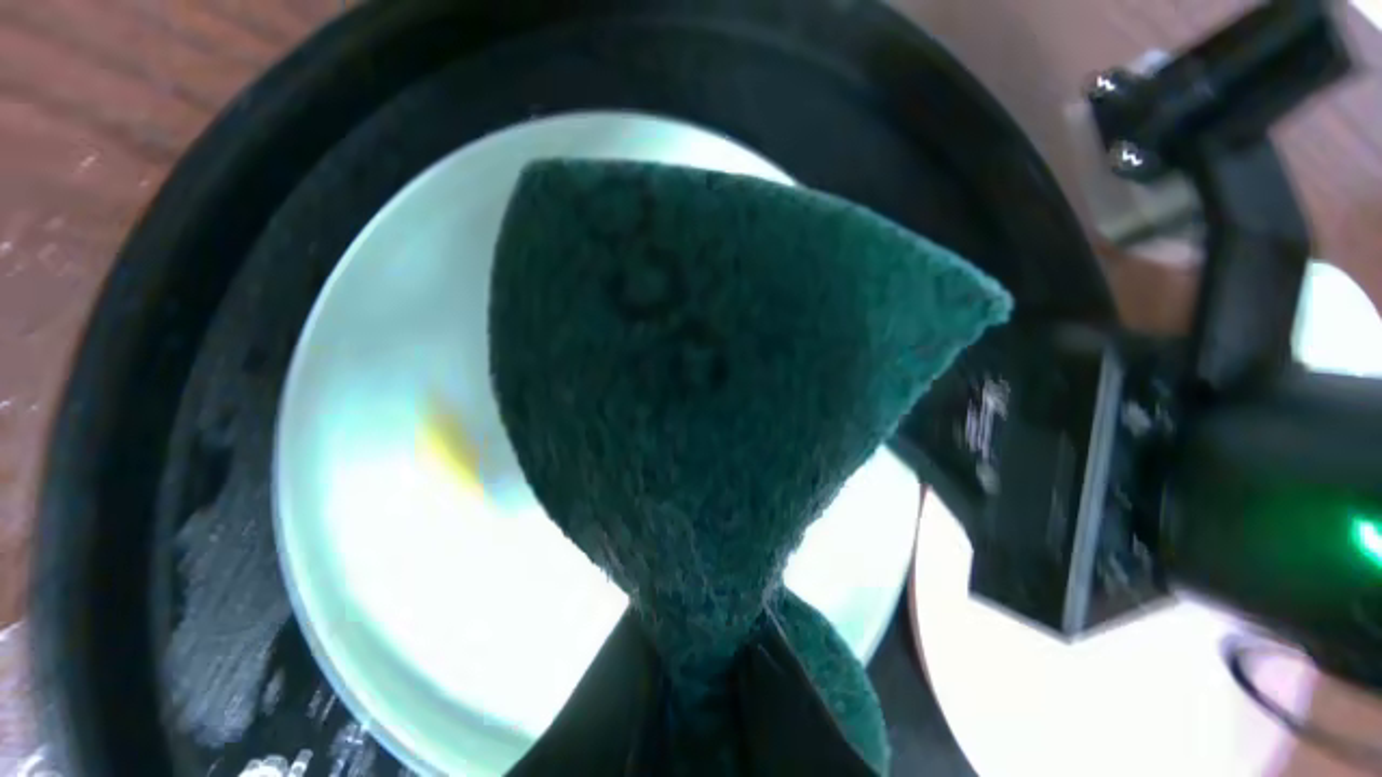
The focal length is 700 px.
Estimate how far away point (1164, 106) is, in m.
0.143
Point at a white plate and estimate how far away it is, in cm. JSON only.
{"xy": [458, 607], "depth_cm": 18.0}
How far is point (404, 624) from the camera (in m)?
0.174
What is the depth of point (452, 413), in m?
0.182
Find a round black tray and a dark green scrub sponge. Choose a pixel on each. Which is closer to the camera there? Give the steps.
Round black tray: pixel (184, 687), depth ~ 15.1 cm
Dark green scrub sponge: pixel (730, 322), depth ~ 7.4 cm
Depths: 7.4 < 15.1
Closer: dark green scrub sponge
